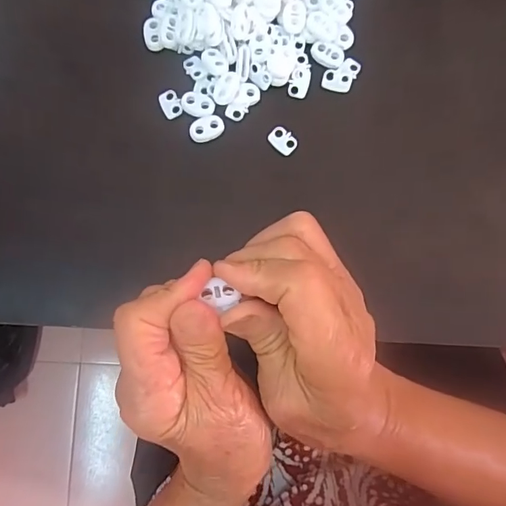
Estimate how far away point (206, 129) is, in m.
0.295
